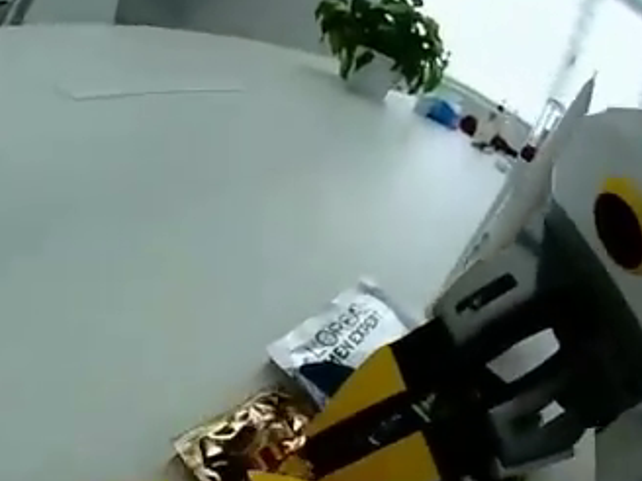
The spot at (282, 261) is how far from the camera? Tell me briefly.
In camera coordinates, the spot at (282, 261) has a depth of 25.9 centimetres.

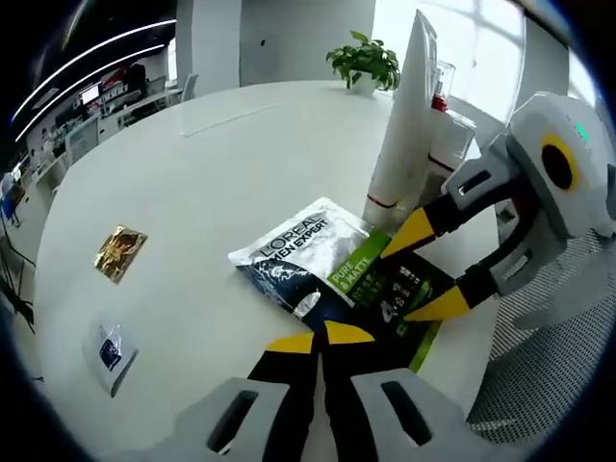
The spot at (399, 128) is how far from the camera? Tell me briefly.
In camera coordinates, the spot at (399, 128) has a depth of 11.7 centimetres.

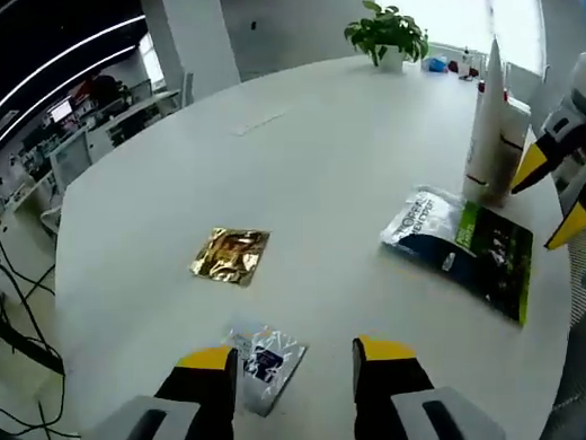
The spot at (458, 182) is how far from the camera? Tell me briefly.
In camera coordinates, the spot at (458, 182) has a depth of 24.9 centimetres.

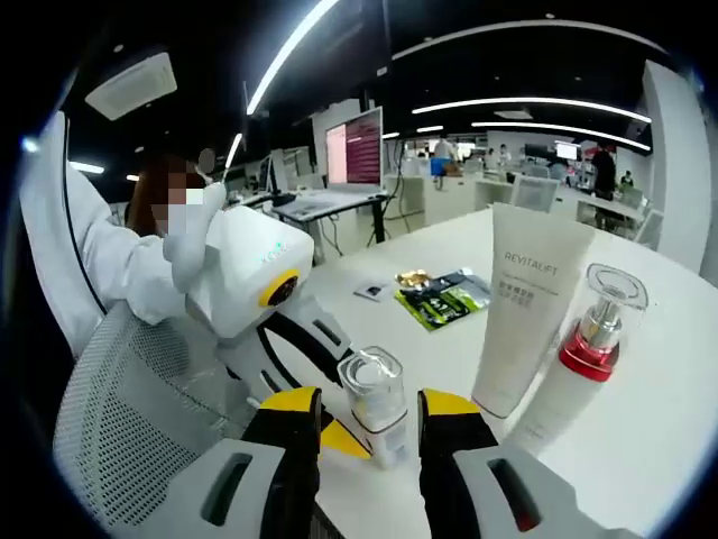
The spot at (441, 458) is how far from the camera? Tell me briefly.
In camera coordinates, the spot at (441, 458) has a depth of 5.3 centimetres.

